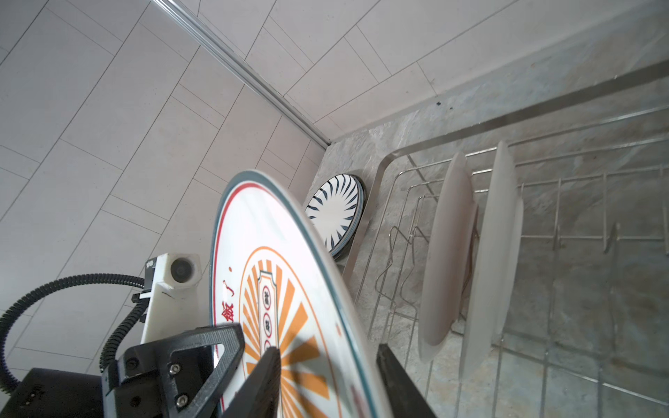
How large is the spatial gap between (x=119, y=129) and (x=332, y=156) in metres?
0.53

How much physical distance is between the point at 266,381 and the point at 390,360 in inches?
1.64

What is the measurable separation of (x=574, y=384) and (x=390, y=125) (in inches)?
19.67

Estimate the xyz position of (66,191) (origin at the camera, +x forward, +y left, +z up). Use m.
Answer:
(0.500, 0.549, 0.061)

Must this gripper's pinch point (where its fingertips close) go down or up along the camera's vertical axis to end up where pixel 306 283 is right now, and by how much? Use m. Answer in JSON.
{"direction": "up", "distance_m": 0.028}

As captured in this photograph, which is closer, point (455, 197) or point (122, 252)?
point (455, 197)

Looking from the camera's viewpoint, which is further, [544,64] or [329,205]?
[329,205]

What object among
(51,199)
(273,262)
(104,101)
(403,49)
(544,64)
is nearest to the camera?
(273,262)

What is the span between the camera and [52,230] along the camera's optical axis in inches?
19.33

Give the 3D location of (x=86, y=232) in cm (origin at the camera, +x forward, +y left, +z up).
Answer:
(51.9, 52.6, -2.2)

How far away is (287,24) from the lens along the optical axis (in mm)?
496

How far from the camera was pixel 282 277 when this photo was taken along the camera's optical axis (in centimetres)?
11.0

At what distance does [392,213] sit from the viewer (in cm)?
43.8

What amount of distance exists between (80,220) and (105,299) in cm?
17.5

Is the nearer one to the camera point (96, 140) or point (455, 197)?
point (455, 197)

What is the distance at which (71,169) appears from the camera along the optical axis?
1.651ft

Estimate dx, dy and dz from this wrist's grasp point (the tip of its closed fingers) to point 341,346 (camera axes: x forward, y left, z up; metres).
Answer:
(-0.027, -0.005, 0.017)

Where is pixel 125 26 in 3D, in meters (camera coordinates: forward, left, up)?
(0.540, 0.454, 0.419)

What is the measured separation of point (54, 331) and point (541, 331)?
83.9 cm

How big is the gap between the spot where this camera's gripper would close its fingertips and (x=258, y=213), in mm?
70

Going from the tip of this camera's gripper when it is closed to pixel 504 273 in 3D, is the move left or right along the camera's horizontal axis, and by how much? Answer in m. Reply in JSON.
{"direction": "right", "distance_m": 0.110}

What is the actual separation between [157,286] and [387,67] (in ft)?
1.75

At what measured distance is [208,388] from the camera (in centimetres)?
16.7

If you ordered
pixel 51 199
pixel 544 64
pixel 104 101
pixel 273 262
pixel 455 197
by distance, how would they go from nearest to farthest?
pixel 273 262 → pixel 455 197 → pixel 544 64 → pixel 51 199 → pixel 104 101

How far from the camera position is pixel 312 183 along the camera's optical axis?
0.75 m

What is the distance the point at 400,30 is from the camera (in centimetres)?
41.7

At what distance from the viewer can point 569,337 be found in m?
0.21
